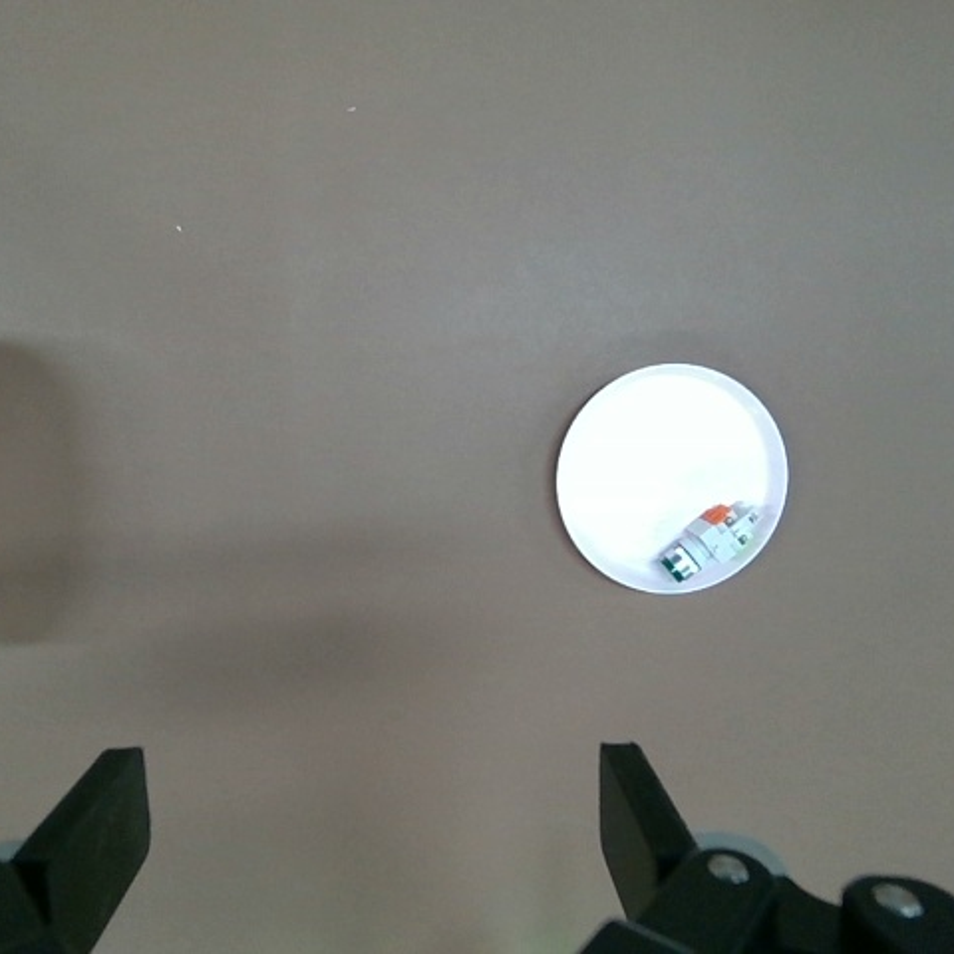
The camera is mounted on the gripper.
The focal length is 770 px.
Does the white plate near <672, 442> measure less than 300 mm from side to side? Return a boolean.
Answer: True
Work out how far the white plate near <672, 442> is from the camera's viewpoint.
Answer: 62.3 cm.
